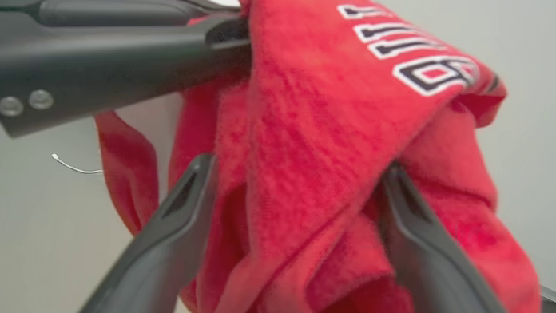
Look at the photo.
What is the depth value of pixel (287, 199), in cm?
The range from the camera to pixel (287, 199) is 8.5 cm.
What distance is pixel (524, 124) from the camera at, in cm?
Pixel (524, 124) lies at roughly 56.1 cm from the camera.
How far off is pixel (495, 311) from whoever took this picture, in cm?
Seen from the camera, pixel (495, 311) lies at a depth of 6.4 cm.
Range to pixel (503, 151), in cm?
The z-distance from the camera to pixel (503, 151) is 59.6 cm.
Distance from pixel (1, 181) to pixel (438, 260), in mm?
In the real scene, pixel (438, 260) and pixel (1, 181) are separated by 1122 mm, point to point.
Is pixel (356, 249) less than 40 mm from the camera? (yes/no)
no
